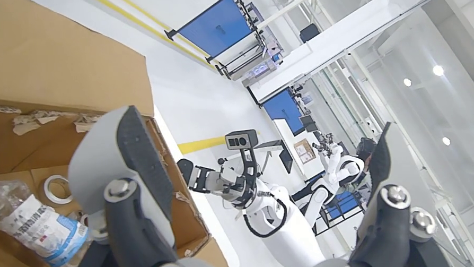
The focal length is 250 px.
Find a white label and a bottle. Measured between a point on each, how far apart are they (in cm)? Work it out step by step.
White label: at (56, 237), depth ≈ 30.3 cm
Bottle: at (11, 208), depth ≈ 28.6 cm
Gap across the image ≈ 6.0 cm
Depth gap = 30.3 - 28.6 = 1.7 cm
Distance = √(gap across the image² + depth gap²) = √(6.0² + 1.7²) = 6.2 cm
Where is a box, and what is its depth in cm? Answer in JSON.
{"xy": [6, 58], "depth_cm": 23.5}
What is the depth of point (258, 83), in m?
7.35
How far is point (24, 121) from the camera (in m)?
0.27
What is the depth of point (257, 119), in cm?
639.7
